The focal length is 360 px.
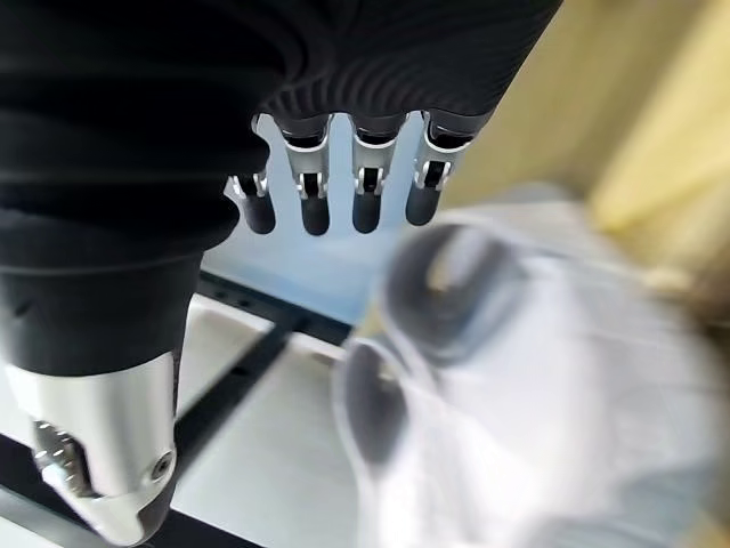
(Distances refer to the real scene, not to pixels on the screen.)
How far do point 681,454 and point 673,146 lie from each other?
137mm

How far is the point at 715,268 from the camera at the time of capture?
146mm

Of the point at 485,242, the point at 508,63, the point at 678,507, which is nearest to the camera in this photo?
the point at 508,63

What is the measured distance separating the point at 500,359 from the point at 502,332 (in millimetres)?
14

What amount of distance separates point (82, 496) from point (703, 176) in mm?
245

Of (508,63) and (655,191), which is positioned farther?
(655,191)

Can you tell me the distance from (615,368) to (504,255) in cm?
7.4

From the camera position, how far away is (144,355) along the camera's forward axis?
7.3 centimetres

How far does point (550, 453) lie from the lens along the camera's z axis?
15.0 centimetres

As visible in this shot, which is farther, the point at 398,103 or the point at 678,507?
the point at 678,507

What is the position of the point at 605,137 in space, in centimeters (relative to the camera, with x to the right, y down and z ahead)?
(14.4, -8.6, 20.3)

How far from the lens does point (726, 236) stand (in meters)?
0.143

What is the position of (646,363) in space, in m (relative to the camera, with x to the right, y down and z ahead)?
(0.120, 0.029, 0.145)

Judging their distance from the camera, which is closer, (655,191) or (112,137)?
(112,137)

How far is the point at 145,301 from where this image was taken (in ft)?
0.216

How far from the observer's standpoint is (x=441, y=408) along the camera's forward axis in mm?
187

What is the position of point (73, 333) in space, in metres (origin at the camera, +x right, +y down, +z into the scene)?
(-0.048, 0.007, 0.063)

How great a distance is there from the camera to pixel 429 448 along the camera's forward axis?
7.18 inches

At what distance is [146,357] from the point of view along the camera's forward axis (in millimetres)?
74

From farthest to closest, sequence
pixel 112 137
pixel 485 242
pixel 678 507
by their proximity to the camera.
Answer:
pixel 485 242, pixel 678 507, pixel 112 137

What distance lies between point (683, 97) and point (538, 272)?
10.5 cm

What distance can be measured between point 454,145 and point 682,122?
12.8 cm

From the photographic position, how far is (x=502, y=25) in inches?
2.37
